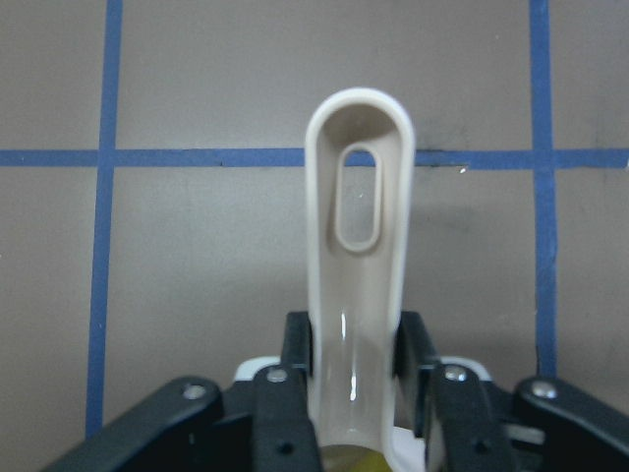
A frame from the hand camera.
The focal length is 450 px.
### How far away does the spot at 103,271 sit from the point where this was shot?
A: 542 millimeters
B: 255 millimeters
B

### Looking at this photo, what's the depth of the spot at 243,16?
A: 258 millimeters
B: 156 millimeters
A

### camera to the spot at 39,59 distance pls
A: 62 millimeters
B: 129 millimeters
C: 567 millimeters
D: 271 millimeters
D

### Straight-line distance, the spot at 362,88 to the spot at 175,406?
A: 196 millimeters
B: 130 millimeters
A

### is the spot at 243,447 more distant from the lens than the spot at 417,53
A: Yes
B: No
B

